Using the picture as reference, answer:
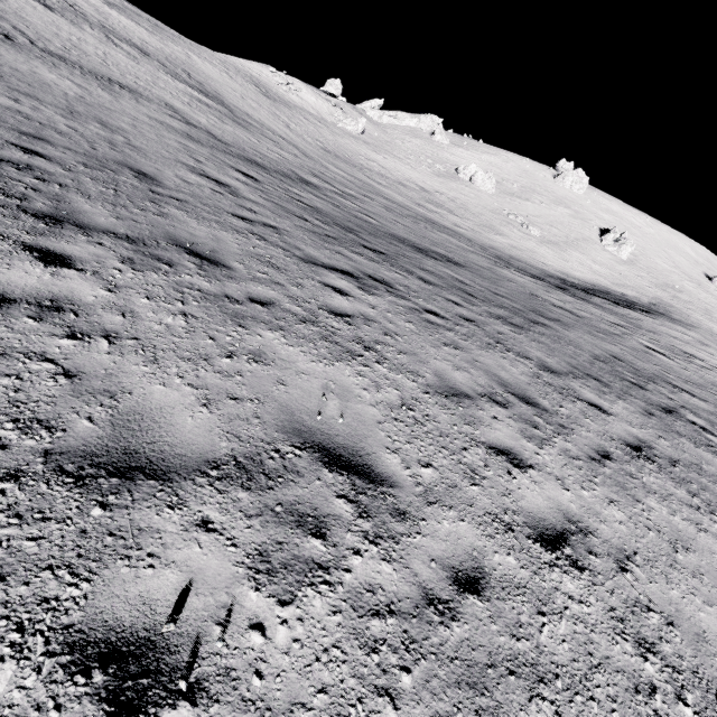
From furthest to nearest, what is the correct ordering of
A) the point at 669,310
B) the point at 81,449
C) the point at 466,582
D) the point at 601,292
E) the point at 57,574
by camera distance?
the point at 669,310 > the point at 601,292 > the point at 466,582 > the point at 81,449 > the point at 57,574

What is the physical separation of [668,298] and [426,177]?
37905 millimetres

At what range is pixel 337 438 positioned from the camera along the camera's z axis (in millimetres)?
3521

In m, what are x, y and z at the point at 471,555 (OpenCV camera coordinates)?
(0.97, 1.70, 3.09)

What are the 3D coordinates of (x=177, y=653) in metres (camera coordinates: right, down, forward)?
(-0.92, 1.50, 1.82)

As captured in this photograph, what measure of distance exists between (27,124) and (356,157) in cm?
4246

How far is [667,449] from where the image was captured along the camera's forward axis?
706 centimetres

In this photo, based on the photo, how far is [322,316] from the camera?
18.3 feet

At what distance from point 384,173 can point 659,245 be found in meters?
60.4

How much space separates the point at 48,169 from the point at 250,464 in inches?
258

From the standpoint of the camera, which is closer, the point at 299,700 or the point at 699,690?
the point at 299,700

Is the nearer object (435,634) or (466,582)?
(435,634)

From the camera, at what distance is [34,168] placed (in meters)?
5.71

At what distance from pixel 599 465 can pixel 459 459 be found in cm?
280

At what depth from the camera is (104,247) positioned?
459cm

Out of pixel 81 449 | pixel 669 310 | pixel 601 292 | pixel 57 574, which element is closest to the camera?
pixel 57 574

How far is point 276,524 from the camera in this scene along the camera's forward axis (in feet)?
8.44

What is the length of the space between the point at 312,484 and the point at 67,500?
1599 millimetres

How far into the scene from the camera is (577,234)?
57125 millimetres

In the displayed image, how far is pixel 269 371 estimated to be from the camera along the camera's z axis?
3896mm

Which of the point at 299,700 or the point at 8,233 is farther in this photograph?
the point at 8,233

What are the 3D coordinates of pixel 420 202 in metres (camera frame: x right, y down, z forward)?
(7.10, -17.85, 40.94)

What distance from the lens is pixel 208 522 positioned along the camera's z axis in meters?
2.39
